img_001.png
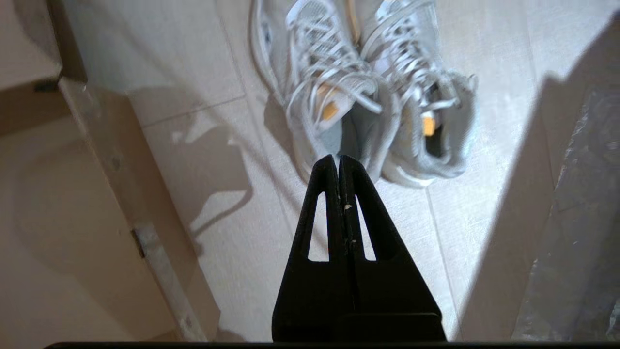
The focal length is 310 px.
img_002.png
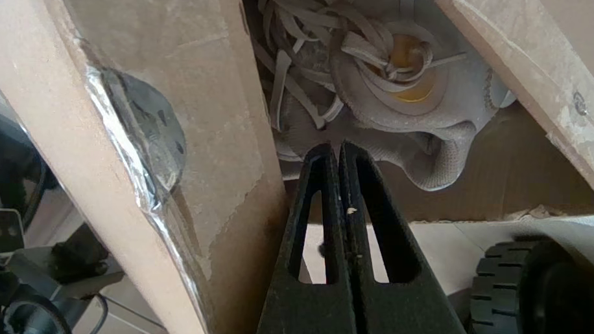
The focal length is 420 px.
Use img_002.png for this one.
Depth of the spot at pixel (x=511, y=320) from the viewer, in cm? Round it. 38 centimetres
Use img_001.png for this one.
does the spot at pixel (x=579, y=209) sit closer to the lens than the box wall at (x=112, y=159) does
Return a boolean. false
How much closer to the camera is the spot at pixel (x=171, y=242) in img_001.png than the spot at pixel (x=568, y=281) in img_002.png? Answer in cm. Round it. 6 centimetres
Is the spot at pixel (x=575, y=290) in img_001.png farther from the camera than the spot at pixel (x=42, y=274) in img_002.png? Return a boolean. true
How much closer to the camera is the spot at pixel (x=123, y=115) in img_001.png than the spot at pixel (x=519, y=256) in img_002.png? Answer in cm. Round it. 6 centimetres
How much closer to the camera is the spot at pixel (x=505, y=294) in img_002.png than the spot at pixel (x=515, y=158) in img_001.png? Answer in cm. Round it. 7 centimetres
